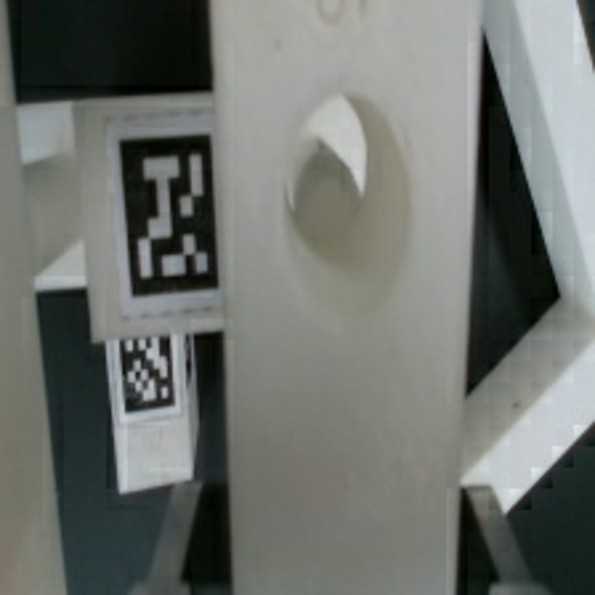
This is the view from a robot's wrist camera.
How far does the camera sit from the spot at pixel <57, 391>? Answer in centimetres. A rough figure will do. Return JSON.
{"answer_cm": 20}
Need to know the nearer one: the spot at pixel <216, 253> or the spot at pixel <139, 492>. Return JSON.
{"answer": "spot at pixel <216, 253>"}
Looking at this photo, is the spot at pixel <30, 131> farther from the camera than the spot at pixel <553, 256>? Return JSON.
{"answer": false}
does the camera sit more than 16 cm from the spot at pixel <173, 123>
Return JSON.
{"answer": false}
Need depth of the spot at pixel <543, 235> from the camera. Answer in centimetres. A rough figure will do. Return JSON.
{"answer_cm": 20}
